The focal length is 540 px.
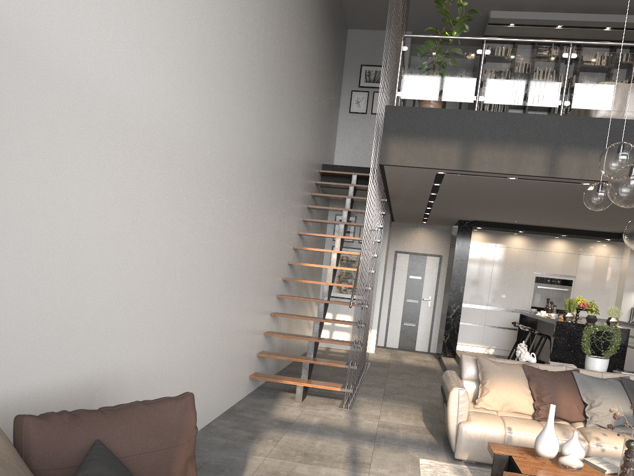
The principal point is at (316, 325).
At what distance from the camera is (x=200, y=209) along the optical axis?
4142 mm

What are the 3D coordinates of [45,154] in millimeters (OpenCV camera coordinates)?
(-1177, -743, 2349)

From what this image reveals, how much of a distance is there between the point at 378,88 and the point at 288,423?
7.33 meters

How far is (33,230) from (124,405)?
864 mm

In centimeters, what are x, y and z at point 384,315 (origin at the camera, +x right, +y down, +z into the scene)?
(144, -24, 1160)

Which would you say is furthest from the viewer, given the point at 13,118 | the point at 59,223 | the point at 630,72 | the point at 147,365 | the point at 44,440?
the point at 630,72

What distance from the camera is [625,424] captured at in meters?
3.43

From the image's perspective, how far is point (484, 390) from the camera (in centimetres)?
498

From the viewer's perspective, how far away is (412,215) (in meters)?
9.91

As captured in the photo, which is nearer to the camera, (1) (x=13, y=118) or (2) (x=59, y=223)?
(1) (x=13, y=118)

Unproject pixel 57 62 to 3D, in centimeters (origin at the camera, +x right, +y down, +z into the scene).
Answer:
(-113, -114, 236)

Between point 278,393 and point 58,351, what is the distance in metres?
3.87

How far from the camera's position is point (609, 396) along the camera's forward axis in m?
4.76

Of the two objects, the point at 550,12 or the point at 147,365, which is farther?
the point at 550,12

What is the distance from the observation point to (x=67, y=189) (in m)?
2.53

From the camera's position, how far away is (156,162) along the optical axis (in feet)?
11.0

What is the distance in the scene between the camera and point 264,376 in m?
6.16

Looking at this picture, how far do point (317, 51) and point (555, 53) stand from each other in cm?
347

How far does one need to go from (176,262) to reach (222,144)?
48.2 inches

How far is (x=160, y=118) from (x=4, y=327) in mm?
1724

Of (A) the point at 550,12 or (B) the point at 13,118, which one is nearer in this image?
(B) the point at 13,118

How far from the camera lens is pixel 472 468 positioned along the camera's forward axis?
4.42 m

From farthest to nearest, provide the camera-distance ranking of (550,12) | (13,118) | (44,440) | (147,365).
(550,12) → (147,365) → (13,118) → (44,440)
